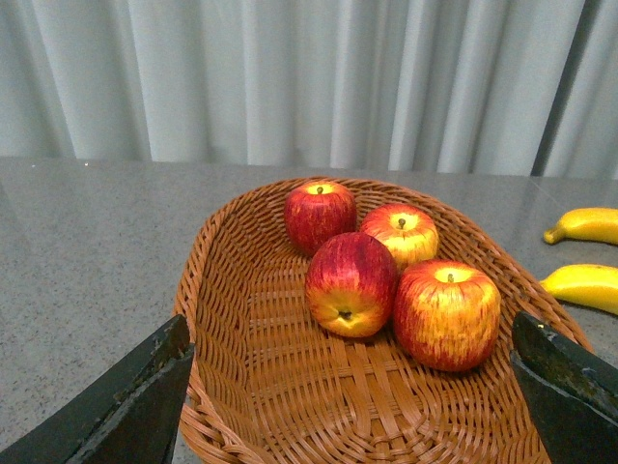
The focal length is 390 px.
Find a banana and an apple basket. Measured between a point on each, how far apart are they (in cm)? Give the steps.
Banana: pixel (595, 224), depth ≈ 43.9 cm
Apple basket: pixel (282, 391), depth ≈ 24.4 cm
Gap in the image plane ≈ 36.4 cm
Depth gap = 43.9 - 24.4 = 19.5 cm
Distance = √(gap in the image plane² + depth gap²) = √(36.4² + 19.5²) = 41.3 cm
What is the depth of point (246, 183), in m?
0.583
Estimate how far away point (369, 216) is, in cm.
33.1
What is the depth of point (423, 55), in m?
0.567
